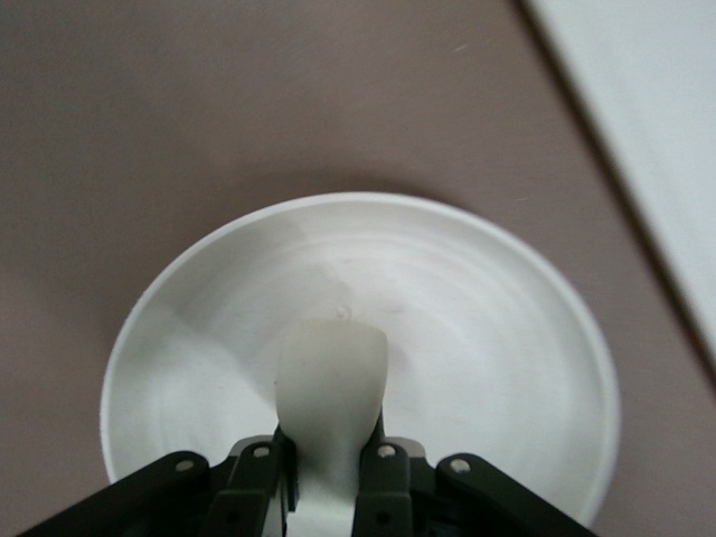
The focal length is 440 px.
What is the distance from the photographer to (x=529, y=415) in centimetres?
18.3

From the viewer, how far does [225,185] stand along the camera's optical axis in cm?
16.6

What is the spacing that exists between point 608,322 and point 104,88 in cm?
21.8

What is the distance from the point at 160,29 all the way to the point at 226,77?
27 millimetres

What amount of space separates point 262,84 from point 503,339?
0.14 meters

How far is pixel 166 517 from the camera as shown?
4.01 inches

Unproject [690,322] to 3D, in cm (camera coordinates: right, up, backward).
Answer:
(13.9, -2.1, -18.2)

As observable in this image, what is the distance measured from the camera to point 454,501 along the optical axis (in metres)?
0.10

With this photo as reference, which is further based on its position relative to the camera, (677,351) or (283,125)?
(677,351)

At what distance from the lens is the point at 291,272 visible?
0.17m

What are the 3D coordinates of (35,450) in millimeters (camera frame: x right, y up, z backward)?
(-147, -80, -194)

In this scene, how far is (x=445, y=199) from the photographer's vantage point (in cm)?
16.9

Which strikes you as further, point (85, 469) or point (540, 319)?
point (85, 469)

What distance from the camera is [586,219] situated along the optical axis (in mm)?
171

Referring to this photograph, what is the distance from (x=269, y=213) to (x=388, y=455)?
90mm

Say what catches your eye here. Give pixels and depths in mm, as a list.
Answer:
- plate [491,336]: 177 mm
- pale bun [332,369]: 131 mm

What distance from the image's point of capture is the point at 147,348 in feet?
0.55
